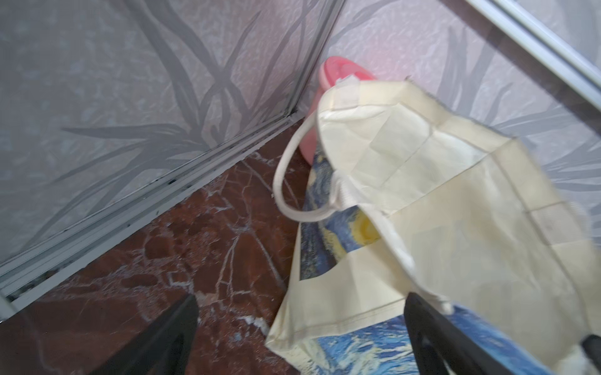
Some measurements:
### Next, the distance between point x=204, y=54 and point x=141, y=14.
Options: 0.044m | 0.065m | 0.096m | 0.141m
0.096m

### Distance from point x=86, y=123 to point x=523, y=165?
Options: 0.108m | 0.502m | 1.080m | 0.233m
0.502m

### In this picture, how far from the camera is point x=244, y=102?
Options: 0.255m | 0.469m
0.469m

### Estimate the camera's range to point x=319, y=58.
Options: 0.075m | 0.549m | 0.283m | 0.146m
0.549m

